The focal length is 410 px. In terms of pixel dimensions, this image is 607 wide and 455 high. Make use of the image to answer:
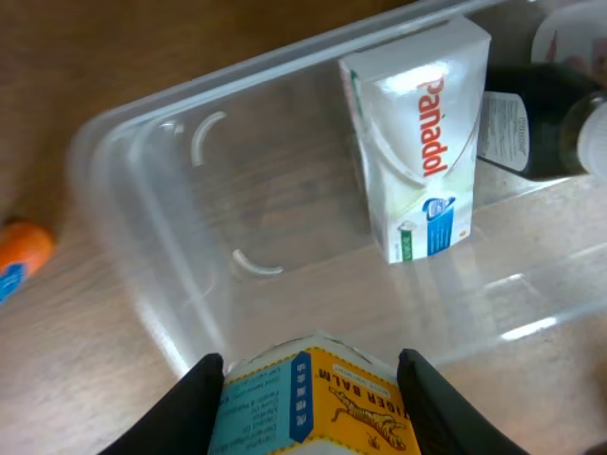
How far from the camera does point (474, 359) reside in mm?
299

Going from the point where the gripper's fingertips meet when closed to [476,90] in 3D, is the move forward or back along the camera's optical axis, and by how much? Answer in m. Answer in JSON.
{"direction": "forward", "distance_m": 0.062}

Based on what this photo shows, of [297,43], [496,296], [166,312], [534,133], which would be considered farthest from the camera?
[496,296]

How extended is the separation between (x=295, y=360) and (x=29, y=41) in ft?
0.69

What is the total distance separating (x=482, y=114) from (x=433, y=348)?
172 millimetres

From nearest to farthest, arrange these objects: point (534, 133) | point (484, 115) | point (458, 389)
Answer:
point (534, 133) < point (484, 115) < point (458, 389)

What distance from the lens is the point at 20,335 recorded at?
252 millimetres

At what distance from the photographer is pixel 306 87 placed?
219 millimetres

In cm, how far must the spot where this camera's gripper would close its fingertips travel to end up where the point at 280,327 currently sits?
17.8

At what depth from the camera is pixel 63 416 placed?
0.28 meters

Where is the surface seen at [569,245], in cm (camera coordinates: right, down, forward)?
(18.1, 1.3, 27.2)

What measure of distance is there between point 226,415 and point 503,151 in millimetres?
166

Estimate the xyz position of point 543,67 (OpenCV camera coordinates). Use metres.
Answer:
(0.101, -0.067, 0.168)

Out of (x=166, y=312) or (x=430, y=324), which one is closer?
(x=166, y=312)

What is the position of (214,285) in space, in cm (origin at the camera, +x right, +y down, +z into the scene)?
(-5.5, 3.5, 25.4)

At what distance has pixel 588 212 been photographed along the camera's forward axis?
264 mm

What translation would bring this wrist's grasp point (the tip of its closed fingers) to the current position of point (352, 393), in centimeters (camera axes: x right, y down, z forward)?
(0.8, -0.1, -1.5)

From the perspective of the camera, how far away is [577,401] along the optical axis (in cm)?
32.6

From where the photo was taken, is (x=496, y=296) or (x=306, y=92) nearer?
(x=306, y=92)

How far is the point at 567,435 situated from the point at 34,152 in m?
0.44

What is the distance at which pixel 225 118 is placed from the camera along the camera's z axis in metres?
0.22

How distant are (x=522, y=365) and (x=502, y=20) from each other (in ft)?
0.79

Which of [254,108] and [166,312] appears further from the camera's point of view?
[166,312]

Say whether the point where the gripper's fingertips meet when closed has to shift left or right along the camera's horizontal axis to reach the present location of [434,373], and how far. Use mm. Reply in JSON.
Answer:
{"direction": "right", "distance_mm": 24}

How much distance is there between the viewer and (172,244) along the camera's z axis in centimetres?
24.2

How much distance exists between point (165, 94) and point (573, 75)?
187 mm

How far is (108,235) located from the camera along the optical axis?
23.7 centimetres
